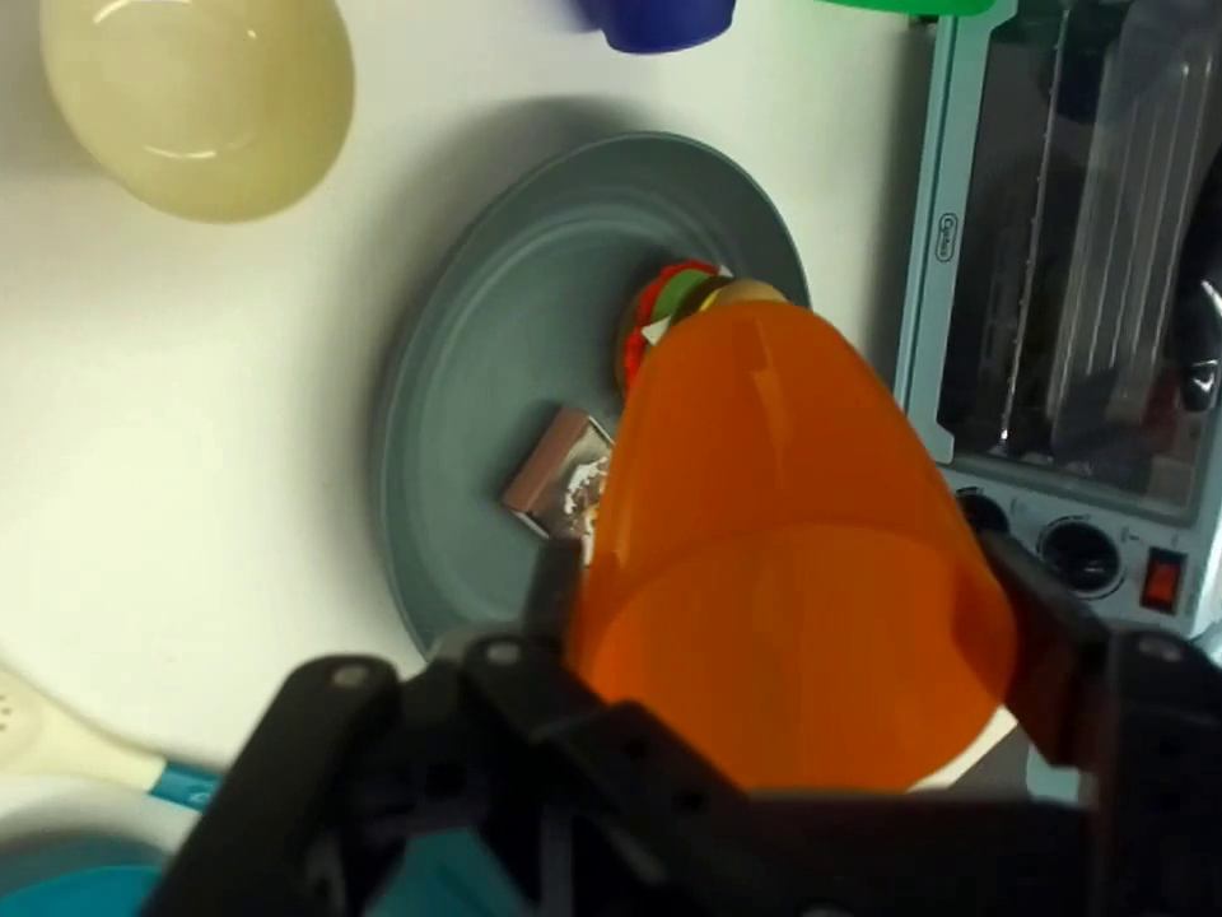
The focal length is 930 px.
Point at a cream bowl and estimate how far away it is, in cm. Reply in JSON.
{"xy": [201, 102], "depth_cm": 26.2}
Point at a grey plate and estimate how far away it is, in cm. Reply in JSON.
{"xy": [461, 382], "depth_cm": 35.6}
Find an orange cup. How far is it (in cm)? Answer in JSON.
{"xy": [769, 447], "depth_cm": 16.0}
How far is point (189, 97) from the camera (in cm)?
26.0
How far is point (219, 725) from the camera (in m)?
0.331
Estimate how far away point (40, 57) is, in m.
0.249
